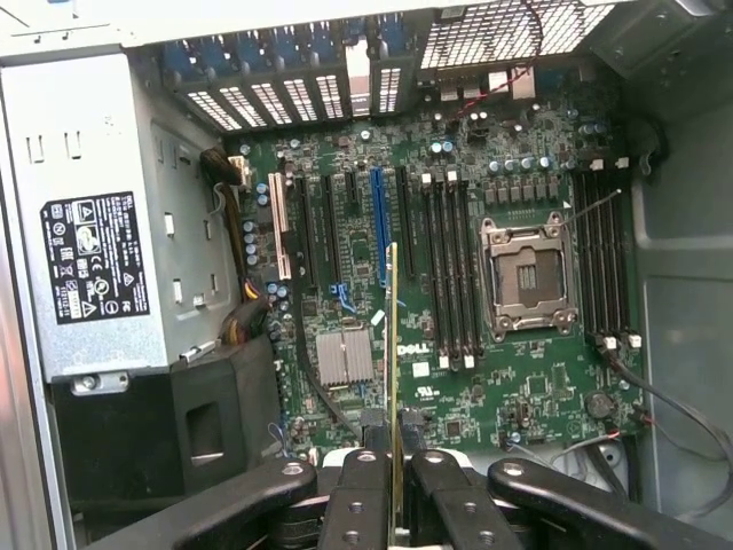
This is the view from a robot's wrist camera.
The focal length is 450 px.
A vertical line starts at the photo's centre and slides sideways. To cross the power supply before reaching a side edge, which way should it slide, right or left? Return JSON.
=> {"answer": "left"}
In a mirror-image copy of this photo, is the heatsink to the left or right of the power supply? Return JSON.
=> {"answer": "left"}
If a pan meant to centre the processor socket went the right way but far too far, which edge of the view would the processor socket drift toward, left or right? Return JSON.
=> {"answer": "left"}
Suppose the processor socket gets nudged to the left in the picture; would it end up more centred? Return JSON.
=> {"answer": "yes"}
Does the processor socket fail to be nearer the lens than the power supply? Return JSON.
=> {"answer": "yes"}
